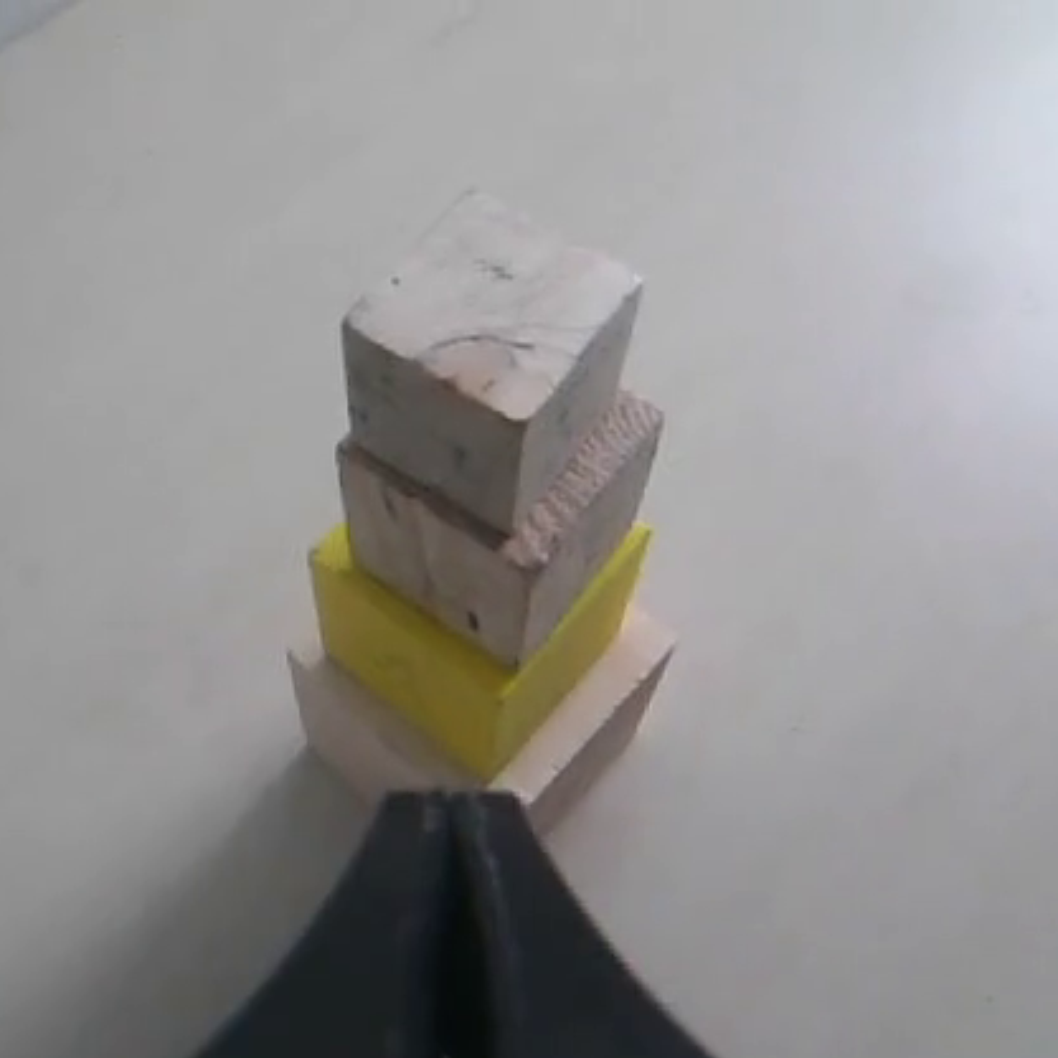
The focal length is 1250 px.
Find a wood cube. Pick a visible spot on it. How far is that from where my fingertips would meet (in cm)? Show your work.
Where the fingertips would meet: pixel (464, 884), depth ≈ 12.0 cm
Wood cube: pixel (488, 348), depth ≈ 21.4 cm
Forward = object depth - fingertip depth = 21.4 - 12.0 = 9.4 cm
Right of the fingertips ≈ 0.5 cm
Down from the fingertips ≈ -6.7 cm
Straight-line distance = √(forward² + right² + down²) = √(9.4² + 0.5² + (-6.7)²) = 11.6 cm
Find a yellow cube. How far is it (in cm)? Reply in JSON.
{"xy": [470, 704], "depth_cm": 28.9}
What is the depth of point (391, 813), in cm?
11.0
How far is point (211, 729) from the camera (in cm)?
42.1
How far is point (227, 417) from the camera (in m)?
0.480
